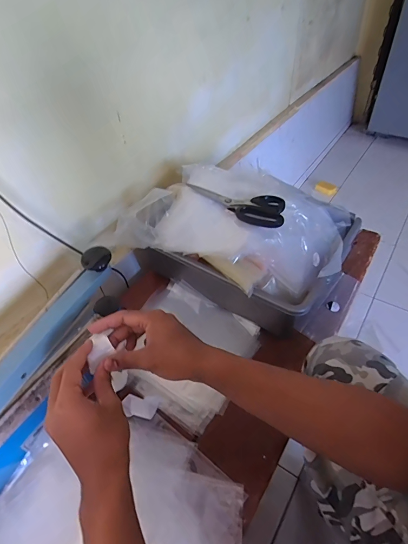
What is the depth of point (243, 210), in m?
0.600
